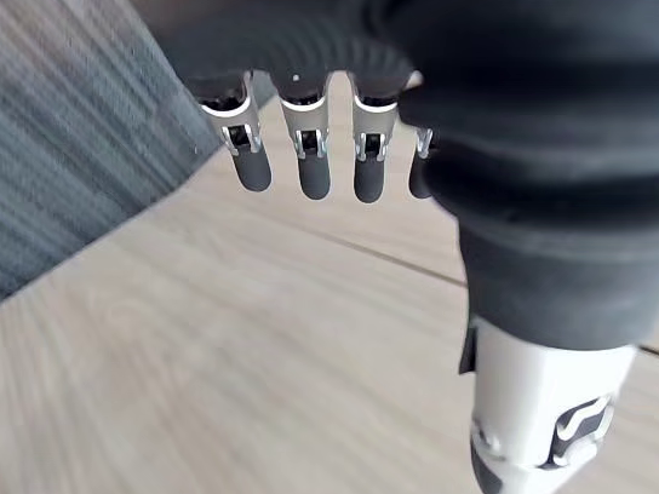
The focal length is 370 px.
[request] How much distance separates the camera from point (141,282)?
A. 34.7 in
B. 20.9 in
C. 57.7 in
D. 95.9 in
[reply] B
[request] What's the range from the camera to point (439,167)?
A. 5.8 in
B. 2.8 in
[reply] B
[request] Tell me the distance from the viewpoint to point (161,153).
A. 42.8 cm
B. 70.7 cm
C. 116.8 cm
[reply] B
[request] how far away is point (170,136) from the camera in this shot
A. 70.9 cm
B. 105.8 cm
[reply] A
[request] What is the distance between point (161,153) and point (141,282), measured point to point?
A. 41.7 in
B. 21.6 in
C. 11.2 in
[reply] C
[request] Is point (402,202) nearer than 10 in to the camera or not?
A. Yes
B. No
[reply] B
